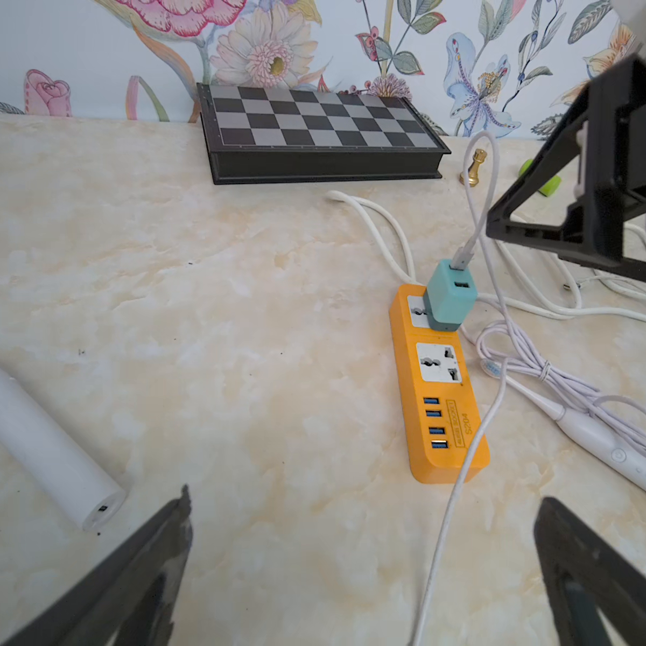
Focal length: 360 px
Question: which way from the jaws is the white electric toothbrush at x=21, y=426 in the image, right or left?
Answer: Left.

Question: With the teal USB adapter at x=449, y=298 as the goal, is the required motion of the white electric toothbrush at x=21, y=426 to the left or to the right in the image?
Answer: Right.

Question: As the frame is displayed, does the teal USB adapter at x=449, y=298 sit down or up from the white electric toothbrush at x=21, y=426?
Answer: Up.

